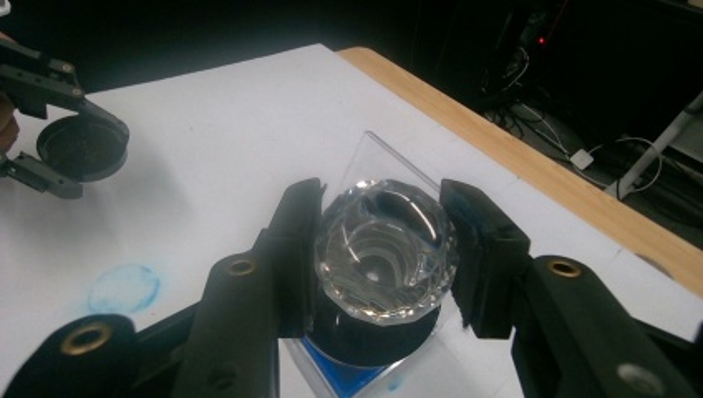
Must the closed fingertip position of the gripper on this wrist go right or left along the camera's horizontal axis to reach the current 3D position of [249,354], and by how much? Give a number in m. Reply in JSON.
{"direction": "left", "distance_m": 0.023}

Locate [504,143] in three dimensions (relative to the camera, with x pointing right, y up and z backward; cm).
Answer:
(21.1, 7.6, -49.3)

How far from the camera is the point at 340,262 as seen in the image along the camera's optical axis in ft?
0.290

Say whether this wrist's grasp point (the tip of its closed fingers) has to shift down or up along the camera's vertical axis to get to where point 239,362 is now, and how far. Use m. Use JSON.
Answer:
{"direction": "down", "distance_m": 0.016}

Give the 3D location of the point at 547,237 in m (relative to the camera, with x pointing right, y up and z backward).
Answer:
(0.194, -0.039, -0.353)

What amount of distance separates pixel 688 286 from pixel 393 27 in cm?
141.4

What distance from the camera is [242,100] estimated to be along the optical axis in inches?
18.47

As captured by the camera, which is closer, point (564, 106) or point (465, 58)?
point (465, 58)

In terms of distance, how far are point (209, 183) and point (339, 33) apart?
1.211 meters

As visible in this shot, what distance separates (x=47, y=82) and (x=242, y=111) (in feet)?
0.670

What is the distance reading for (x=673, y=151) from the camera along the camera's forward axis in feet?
4.670

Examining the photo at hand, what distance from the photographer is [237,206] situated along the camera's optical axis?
0.340 m

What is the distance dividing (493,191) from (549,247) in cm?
8.2

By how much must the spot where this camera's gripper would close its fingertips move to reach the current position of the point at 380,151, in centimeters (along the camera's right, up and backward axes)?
(1.4, 4.3, -16.6)

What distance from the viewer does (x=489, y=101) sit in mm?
1849

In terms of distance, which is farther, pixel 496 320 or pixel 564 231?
pixel 564 231

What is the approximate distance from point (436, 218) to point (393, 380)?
19.5cm

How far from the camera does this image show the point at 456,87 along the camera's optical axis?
159.0cm

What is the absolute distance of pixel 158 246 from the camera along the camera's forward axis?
0.987 ft

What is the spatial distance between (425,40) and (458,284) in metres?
1.554

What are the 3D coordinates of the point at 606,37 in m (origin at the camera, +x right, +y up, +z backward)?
(1.112, 0.704, -1.558)

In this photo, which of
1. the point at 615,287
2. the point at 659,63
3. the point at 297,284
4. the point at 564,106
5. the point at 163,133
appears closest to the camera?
the point at 297,284

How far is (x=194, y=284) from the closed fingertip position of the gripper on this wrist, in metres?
0.220

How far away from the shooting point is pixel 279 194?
35.7 centimetres

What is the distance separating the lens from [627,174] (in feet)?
4.930

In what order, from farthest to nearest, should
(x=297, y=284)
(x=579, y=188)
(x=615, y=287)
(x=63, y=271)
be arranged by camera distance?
(x=579, y=188) > (x=615, y=287) > (x=63, y=271) > (x=297, y=284)

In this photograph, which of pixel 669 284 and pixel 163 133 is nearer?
pixel 669 284
